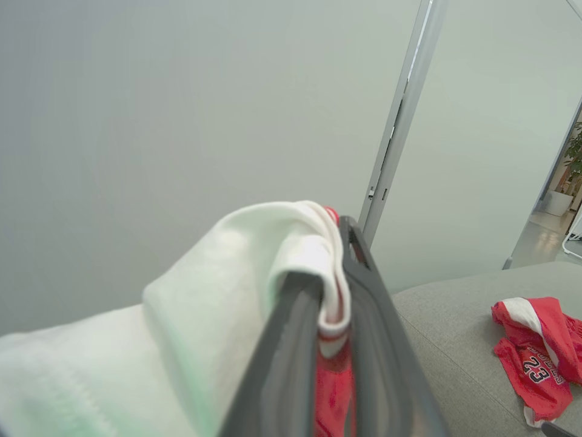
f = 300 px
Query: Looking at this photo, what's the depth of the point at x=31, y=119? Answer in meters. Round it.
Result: approximately 0.41 meters
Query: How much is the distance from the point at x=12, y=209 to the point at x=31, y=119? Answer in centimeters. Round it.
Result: approximately 13 centimeters
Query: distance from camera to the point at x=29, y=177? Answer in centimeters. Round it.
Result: approximately 44 centimeters
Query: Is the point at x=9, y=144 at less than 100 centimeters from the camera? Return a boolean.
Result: true
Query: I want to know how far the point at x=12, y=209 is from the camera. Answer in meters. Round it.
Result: approximately 0.45 meters
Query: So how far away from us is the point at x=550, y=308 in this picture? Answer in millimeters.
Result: approximately 413 millimeters
